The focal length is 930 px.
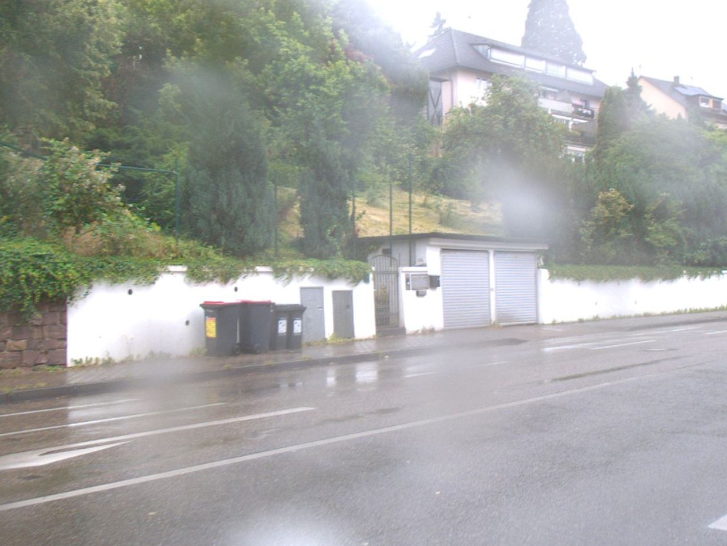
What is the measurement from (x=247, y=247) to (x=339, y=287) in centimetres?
286

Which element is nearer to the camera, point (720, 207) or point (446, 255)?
point (446, 255)

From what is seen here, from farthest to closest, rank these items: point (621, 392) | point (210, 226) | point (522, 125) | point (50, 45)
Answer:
point (522, 125)
point (50, 45)
point (210, 226)
point (621, 392)

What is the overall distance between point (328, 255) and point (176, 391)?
5.56m

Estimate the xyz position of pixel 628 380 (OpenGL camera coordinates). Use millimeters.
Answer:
(3450, -1329, -12066)

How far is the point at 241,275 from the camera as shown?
19.4 metres

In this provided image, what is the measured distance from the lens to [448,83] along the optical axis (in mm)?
69812

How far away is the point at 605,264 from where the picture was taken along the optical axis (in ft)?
104

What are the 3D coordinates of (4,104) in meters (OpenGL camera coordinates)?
(-10.25, 4.59, -26.60)

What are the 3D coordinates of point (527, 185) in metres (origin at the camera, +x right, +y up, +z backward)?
(5.30, 2.69, -29.91)

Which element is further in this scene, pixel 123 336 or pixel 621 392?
pixel 123 336

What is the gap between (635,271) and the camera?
33074 mm

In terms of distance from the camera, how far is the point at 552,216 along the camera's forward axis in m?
29.7

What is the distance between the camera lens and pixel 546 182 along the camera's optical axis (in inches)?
1182

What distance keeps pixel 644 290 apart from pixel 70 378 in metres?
24.6

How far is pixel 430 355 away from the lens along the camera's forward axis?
24.5 m

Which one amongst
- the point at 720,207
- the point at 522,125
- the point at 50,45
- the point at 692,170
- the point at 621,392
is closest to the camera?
the point at 621,392

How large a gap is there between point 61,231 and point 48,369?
2484 mm

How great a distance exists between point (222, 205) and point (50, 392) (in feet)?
22.8

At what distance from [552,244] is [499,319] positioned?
3834mm

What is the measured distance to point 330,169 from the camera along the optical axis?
2222 centimetres

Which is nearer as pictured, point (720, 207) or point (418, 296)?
point (418, 296)

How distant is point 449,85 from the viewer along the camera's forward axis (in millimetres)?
69729
